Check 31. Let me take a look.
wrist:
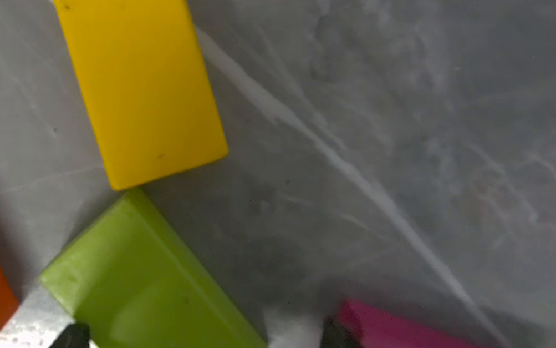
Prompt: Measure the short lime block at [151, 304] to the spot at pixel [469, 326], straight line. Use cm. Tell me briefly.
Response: Best guess: 9.5 cm.

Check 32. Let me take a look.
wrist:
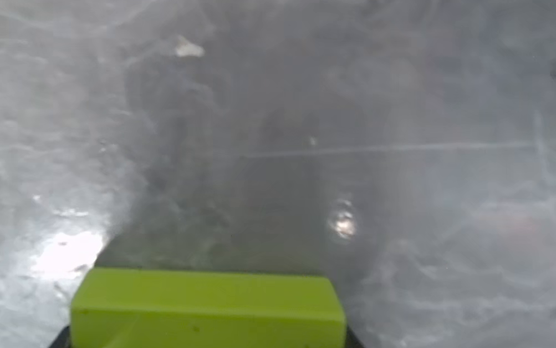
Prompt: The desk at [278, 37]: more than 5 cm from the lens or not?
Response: Yep

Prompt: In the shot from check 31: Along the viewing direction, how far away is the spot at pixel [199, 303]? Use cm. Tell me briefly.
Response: 9.4 cm, roughly.

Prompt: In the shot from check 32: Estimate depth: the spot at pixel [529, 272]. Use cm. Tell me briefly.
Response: 11.0 cm, roughly.

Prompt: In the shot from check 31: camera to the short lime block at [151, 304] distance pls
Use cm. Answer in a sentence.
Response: The short lime block at [151, 304] sits about 9.1 cm away.

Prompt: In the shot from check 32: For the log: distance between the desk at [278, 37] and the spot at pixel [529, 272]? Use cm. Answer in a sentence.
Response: It's about 8.1 cm.

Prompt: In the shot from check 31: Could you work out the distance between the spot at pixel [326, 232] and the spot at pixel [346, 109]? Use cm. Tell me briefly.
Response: 3.4 cm or so.

